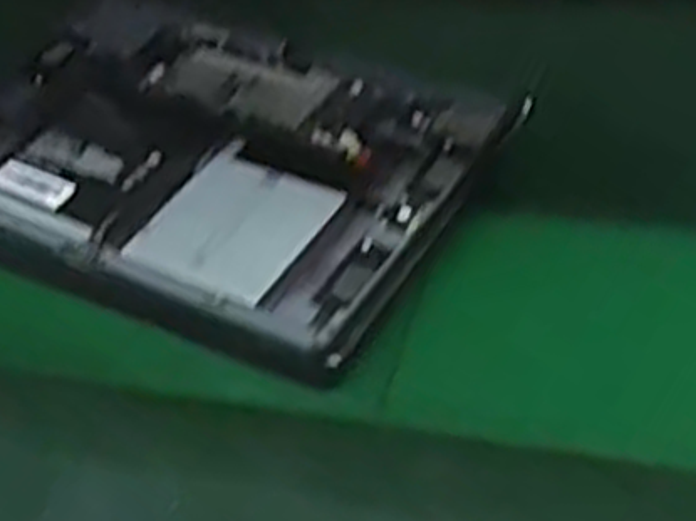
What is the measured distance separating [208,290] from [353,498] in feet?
0.387

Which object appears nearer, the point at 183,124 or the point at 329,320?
the point at 329,320

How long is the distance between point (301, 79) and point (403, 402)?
7.51 inches

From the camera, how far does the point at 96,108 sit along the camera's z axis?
600 mm

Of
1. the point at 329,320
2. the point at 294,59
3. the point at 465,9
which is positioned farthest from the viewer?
the point at 465,9

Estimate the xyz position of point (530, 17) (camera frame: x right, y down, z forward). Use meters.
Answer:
(0.102, -0.135, 0.676)

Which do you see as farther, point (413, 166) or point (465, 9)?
point (465, 9)

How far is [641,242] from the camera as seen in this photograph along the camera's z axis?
1.783 ft

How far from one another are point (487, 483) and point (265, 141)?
0.212 meters

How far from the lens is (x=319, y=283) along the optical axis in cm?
49.5

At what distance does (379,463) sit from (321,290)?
8.7cm

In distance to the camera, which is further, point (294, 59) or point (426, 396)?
point (294, 59)

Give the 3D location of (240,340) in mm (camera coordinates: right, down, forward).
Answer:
(-43, 33, 486)

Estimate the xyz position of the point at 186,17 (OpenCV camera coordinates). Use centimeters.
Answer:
(-8.5, -12.9, 65.2)

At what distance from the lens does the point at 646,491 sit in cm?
41.9

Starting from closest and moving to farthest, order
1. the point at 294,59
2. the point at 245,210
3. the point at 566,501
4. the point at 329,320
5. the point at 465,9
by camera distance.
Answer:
the point at 566,501, the point at 329,320, the point at 245,210, the point at 294,59, the point at 465,9

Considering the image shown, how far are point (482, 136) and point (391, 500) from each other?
0.607 feet

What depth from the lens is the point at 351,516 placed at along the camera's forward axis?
1.410 feet

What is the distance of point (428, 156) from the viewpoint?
0.543 meters

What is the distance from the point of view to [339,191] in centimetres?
53.8

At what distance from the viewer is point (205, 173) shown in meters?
0.555

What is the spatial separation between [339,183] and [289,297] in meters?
0.072

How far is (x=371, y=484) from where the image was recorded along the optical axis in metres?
0.433
